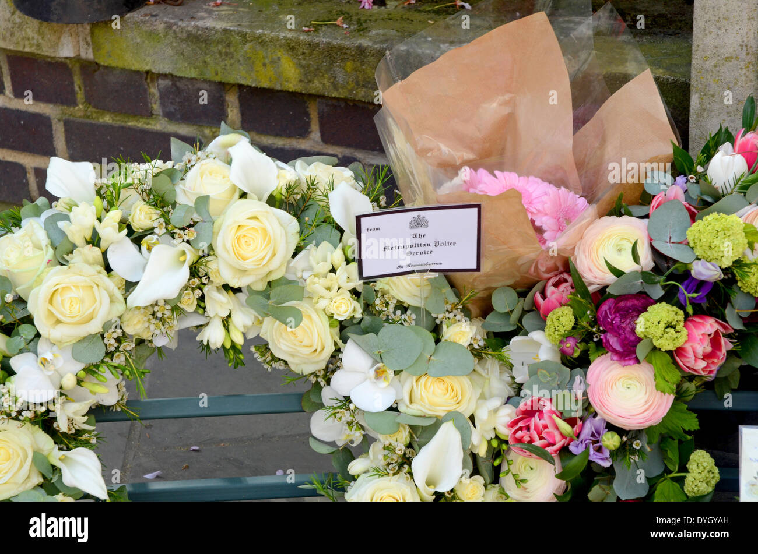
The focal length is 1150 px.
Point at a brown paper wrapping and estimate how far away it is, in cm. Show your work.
Location: (519, 141)
Opposite edges: (385, 121), (669, 159)
Size in the image = √((669 - 385)² + (159 - 121)²) = 287 px
Physical size ≈ 28.2 cm
Distance from the camera = focal length · physical size / size in the image = 1150 · 28.2 / 287 = 113.0 cm
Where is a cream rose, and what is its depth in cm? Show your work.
Location: (74, 303)
Opposite edges: (34, 317), (116, 288)
Size in the image = √((116 - 34)² + (317 - 288)²) = 87 px
Physical size ≈ 8.2 cm
Distance from the camera = focal length · physical size / size in the image = 1150 · 8.2 / 87 = 108.4 cm
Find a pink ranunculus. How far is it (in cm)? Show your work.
Location: (626, 394)
Opposite edges: (586, 370), (663, 415)
Size in the image = √((663 - 586)² + (415 - 370)²) = 89 px
Physical size ≈ 8.1 cm
Distance from the camera = focal length · physical size / size in the image = 1150 · 8.1 / 89 = 104.7 cm
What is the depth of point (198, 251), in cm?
111.0
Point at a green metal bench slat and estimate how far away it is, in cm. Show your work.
Location: (209, 411)
Opposite edges: (91, 412), (302, 397)
Size in the image = √((302 - 91)² + (412 - 397)²) = 212 px
Physical size ≈ 22.7 cm
Distance from the camera = focal length · physical size / size in the image = 1150 · 22.7 / 212 = 123.1 cm
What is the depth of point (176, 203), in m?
1.126
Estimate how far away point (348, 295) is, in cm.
111.8
